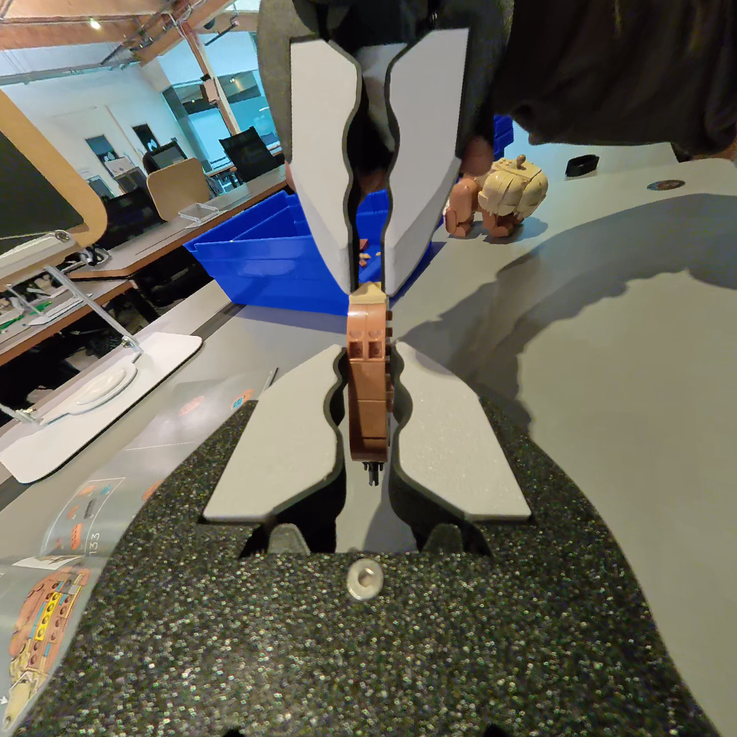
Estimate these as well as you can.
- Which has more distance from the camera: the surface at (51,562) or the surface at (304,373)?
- The surface at (51,562)
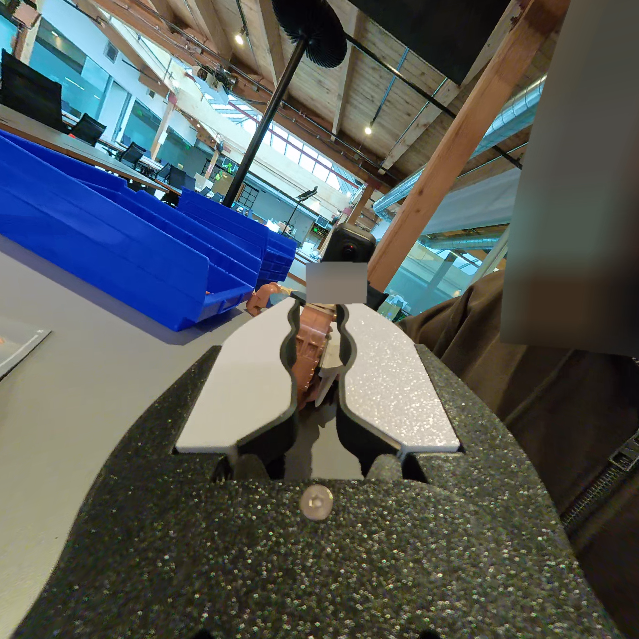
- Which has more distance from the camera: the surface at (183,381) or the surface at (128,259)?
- The surface at (128,259)
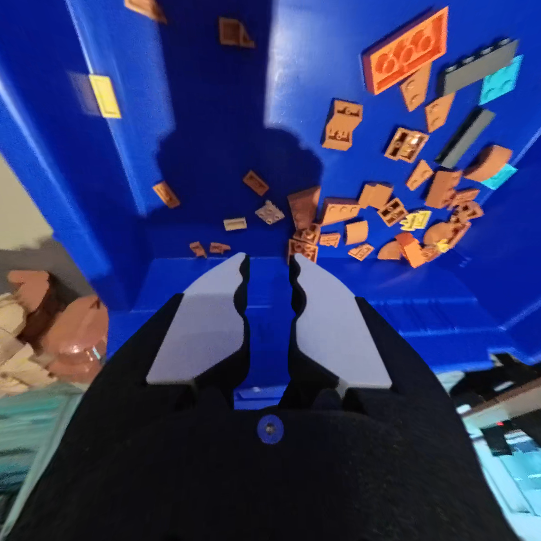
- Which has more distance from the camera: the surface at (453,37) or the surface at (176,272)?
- The surface at (176,272)
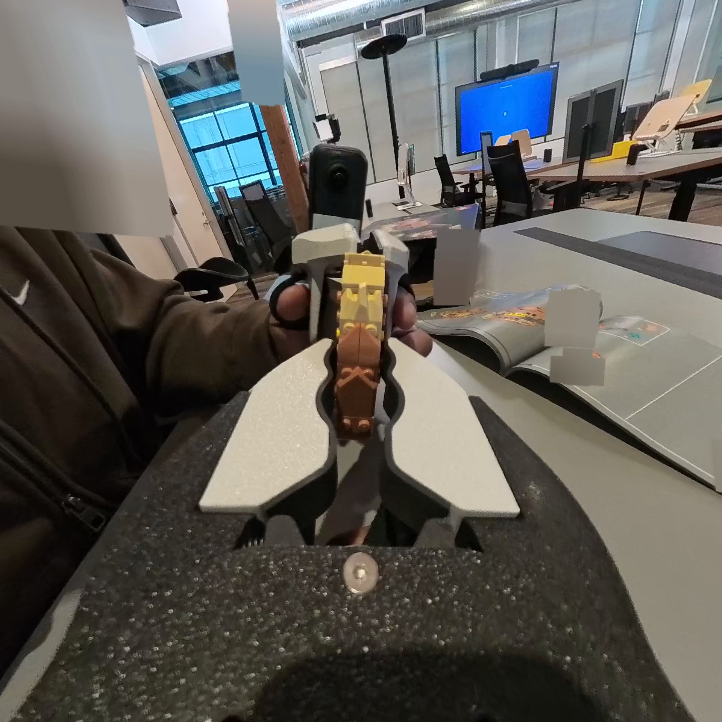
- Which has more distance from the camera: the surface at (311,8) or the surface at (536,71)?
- The surface at (536,71)
